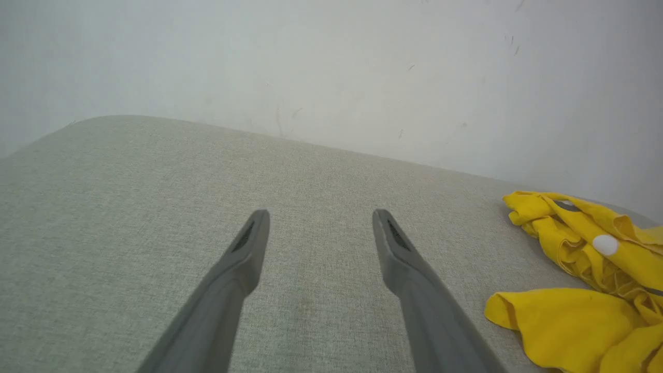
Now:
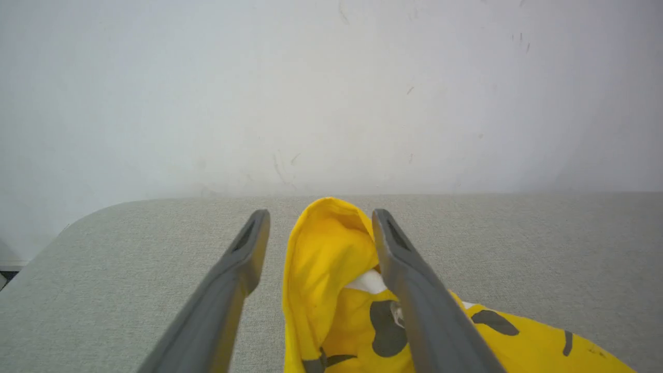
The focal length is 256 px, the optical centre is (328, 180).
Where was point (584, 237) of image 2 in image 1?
hidden
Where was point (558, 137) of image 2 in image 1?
[530, 139]
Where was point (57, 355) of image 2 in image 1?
[66, 196]
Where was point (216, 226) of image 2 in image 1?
[220, 141]
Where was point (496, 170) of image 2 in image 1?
[473, 159]
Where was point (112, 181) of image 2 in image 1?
[117, 100]
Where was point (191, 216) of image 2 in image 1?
[197, 131]
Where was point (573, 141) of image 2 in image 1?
[542, 145]
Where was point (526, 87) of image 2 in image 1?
[510, 86]
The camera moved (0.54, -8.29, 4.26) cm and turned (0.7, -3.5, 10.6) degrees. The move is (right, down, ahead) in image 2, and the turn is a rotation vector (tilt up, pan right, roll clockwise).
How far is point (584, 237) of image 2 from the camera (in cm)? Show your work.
Match in image 1: hidden, so can't triangulate
Estimated depth ≈ 30.3 cm
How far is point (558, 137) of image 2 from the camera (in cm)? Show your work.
Match in image 1: (530, 139)
Lens distortion: too large to triangulate
Estimated depth ≈ 47.0 cm
